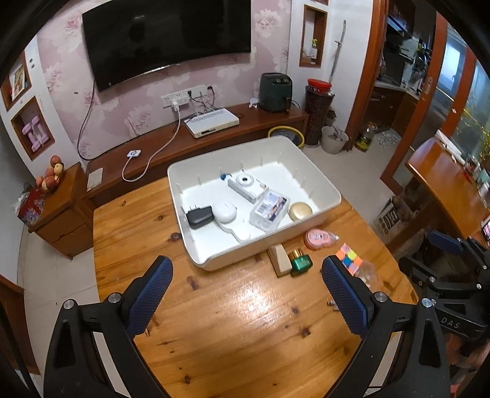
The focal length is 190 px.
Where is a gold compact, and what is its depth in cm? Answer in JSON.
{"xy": [300, 211], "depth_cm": 40.1}
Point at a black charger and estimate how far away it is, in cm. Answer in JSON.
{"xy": [199, 217], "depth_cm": 38.4}
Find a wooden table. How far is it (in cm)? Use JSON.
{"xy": [245, 321], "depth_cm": 28.3}
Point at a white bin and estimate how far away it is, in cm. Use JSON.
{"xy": [214, 263], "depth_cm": 30.0}
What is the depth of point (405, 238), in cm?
63.2
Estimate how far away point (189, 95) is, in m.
1.137
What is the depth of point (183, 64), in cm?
93.9
